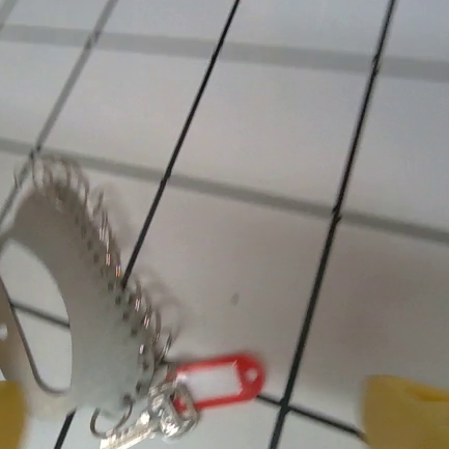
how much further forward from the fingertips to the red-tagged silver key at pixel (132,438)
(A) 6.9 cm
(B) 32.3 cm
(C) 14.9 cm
(A) 6.9 cm
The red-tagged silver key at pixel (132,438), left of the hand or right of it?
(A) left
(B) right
(A) left
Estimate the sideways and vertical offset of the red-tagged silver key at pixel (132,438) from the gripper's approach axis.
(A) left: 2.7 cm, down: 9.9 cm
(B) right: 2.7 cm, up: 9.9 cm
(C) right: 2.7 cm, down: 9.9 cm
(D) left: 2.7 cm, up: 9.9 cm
(A) left: 2.7 cm, down: 9.9 cm
